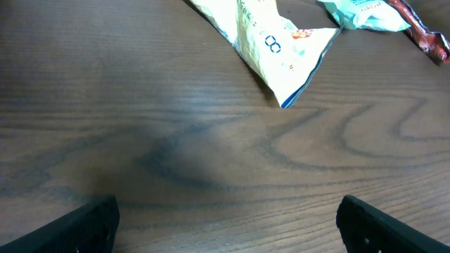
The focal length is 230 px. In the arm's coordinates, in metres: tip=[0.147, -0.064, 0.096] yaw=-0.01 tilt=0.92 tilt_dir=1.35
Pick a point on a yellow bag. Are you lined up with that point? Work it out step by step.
Yellow bag: pixel (273, 48)
Going straight down, the gripper lands at: (190, 220)
Gap right in the image: about 0.063 m
Gap up in the image: about 0.155 m
Image right, in the arm's axes = (cos(yaw), sin(yaw)) = (cos(-0.01), sin(-0.01)) = (1.000, -0.010)
Image up, in the arm's axes = (-sin(yaw), cos(yaw)) = (0.010, 1.000)
Move = gap right * image right + gap up * image up = 0.063 * (1.000, -0.010) + 0.155 * (0.010, 1.000) = (0.065, 0.154) m
Target = tip + move = (0.147, -0.064) + (0.065, 0.154) = (0.212, 0.090) m
Length of the move = sqrt(0.065^2 + 0.154^2) = 0.167 m
Lined up (within 0.02 m)? 0.167 >= 0.02, so no
